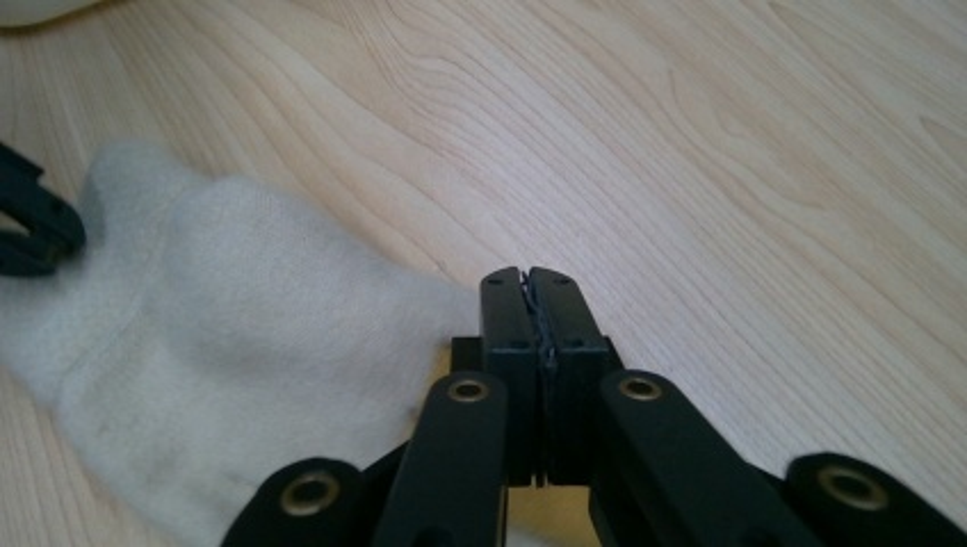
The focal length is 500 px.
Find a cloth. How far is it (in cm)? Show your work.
Position in the image: (222, 347)
Edge pixels: (117, 491), (305, 202)
Span in the image = sqrt((305 - 117)^2 + (491 - 202)^2) = 345 px
Real span ≈ 9.3 cm
Depth = focal length * real span / span in the image = 500 * 9.3 / 345 = 13.5 cm
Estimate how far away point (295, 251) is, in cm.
15.4
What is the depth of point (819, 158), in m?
0.18
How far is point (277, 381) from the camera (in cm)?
13.7
